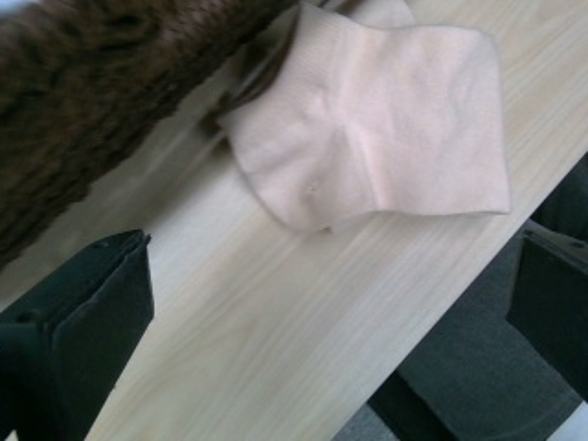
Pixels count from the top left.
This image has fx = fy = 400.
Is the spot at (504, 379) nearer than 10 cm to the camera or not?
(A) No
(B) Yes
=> A
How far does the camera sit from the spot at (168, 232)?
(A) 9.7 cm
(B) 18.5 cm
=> B
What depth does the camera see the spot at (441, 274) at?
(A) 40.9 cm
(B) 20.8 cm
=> B
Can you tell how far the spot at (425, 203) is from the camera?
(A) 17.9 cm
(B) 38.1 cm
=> A
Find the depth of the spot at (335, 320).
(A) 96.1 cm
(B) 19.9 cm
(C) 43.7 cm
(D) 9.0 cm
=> B
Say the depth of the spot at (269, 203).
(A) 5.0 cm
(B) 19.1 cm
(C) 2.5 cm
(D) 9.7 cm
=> B
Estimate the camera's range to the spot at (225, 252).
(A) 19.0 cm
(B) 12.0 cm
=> A
